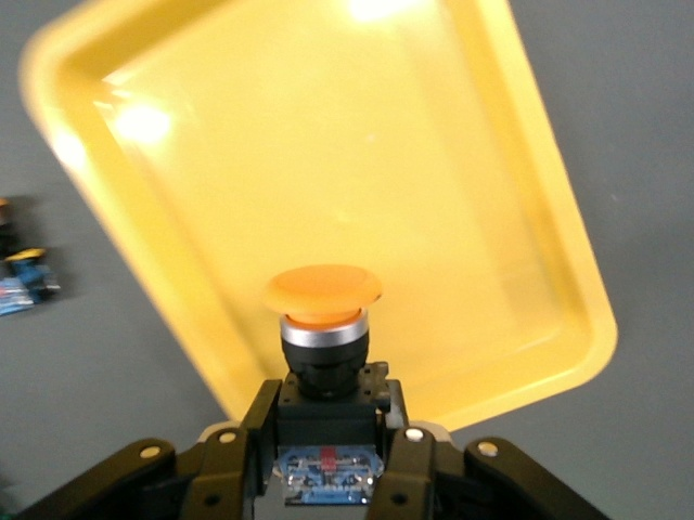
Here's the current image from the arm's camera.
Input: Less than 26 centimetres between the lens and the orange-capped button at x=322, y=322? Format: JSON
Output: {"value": true}
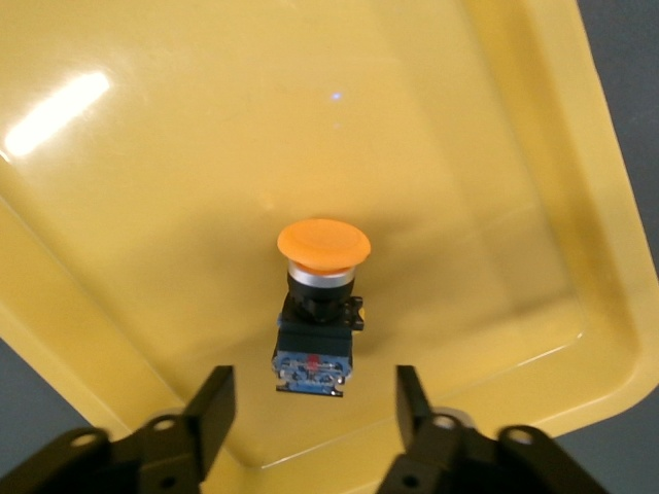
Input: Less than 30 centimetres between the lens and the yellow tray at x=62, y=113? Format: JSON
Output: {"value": true}
